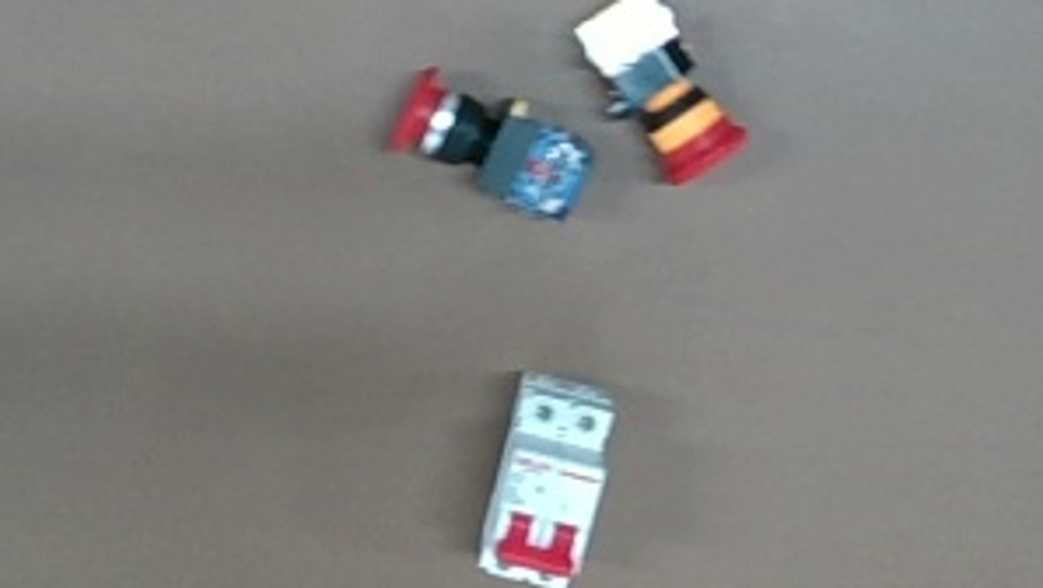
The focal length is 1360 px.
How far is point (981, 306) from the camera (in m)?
0.576
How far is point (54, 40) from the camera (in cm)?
56.9
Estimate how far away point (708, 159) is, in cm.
54.1
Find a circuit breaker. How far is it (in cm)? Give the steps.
Position in the image: (554, 484)
Edges: (499, 470), (600, 496)
Size in pixels = √((600 − 499)² + (496 − 470)²) = 104 px
Physical size ≈ 4.0 cm
Distance = focal length × physical size ÷ size in pixels = 1360 × 4.0 ÷ 104 = 52.3 cm
